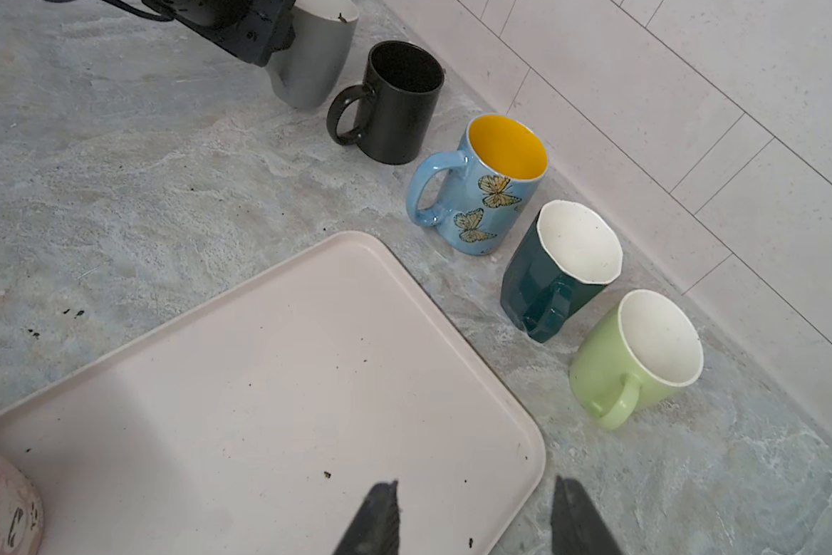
[request] What's the dark teal mug seen at (543,293)'s width?
A. 1.8 inches
B. 3.0 inches
[reply] B. 3.0 inches
[request] What does the dark teal mug seen at (543,293) measure lengthwise?
A. 4.8 inches
B. 3.1 inches
[reply] A. 4.8 inches
[request] Find the real distance, not the image one, between the gray mug seen at (306,67) and the dark teal mug seen at (543,293).
A. 21.9 inches
B. 12.2 inches
[reply] B. 12.2 inches
